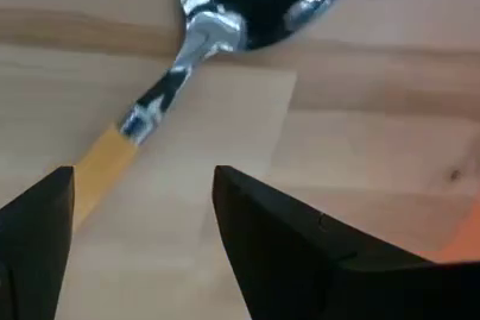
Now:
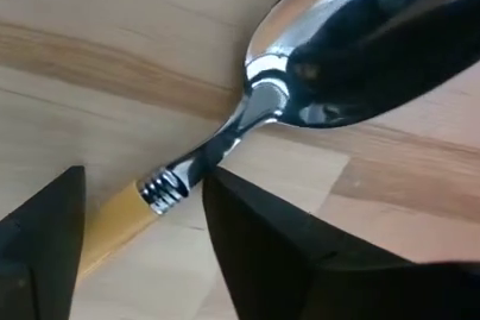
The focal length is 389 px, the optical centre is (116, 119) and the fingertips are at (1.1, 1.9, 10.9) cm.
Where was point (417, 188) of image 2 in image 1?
[364, 91]
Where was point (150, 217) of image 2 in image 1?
[131, 151]
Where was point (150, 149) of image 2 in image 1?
[121, 91]
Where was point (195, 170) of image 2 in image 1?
[163, 101]
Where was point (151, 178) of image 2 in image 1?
[126, 115]
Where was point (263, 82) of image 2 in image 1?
[194, 16]
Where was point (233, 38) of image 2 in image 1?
out of view
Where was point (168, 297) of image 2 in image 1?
[168, 227]
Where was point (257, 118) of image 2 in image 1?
[202, 51]
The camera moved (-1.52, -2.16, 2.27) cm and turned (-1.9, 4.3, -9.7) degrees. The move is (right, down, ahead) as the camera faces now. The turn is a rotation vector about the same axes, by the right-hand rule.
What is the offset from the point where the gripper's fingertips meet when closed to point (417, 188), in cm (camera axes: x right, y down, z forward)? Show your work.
Match in image 1: (364, 91)
Lens distortion: small
With the camera's turn undone = (364, 91) rotated by (1.9, -4.3, 9.7) degrees = (327, 118)
Parallax in x = 327 - 417 = -90 px
Pixels from centre = 327 - 116 = 211 px
Depth = (focal length * move right - pixels from centre * move ahead) / parallax = (389 * (-1.52) - 211 * 2.27) / (-90) = (-591.28 - 478.97) / (-90) = -1070.25 / (-90) = 11.9 cm
Right of the camera = (x - centre x) * depth / focal length = (417 - 116) * 11.9 / 389 = 9.2 cm
Down from the camera = (y - centre y) * depth / focal length = (188 - 119) * 11.9 / 389 = 2.1 cm
Offset = (right, down, depth) - fingertips = (9.2, 2.1, 11.9) - (1.1, 1.9, 10.9) = (8.1, 0.2, 1.0) cm
Between the fingers? no
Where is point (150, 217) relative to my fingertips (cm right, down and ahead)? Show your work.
Match in image 1: (131, 151)
Lens distortion: small
With the camera's turn undone = (131, 151) rotated by (1.9, -4.3, 9.7) degrees = (97, 138)
Parallax in y = 138 - 217 = -79 px
Pixels from centre = 138 - 119 = 19 px
Depth = (focal length * move down - pixels from centre * move ahead) / parallax = (389 * (-2.16) - 19 * 2.27) / (-79) = (-840.24 - 43.13) / (-79) = -883.37 / (-79) = 11.2 cm
Right of the camera = (x - centre x) * depth / focal length = (150 - 116) * 11.2 / 389 = 1.0 cm
Down from the camera = (y - centre y) * depth / focal length = (217 - 119) * 11.2 / 389 = 2.8 cm
Offset = (right, down, depth) - fingertips = (1.0, 2.8, 11.2) - (1.1, 1.9, 10.9) = (-0.1, 0.9, 0.3) cm
Between the fingers? maybe
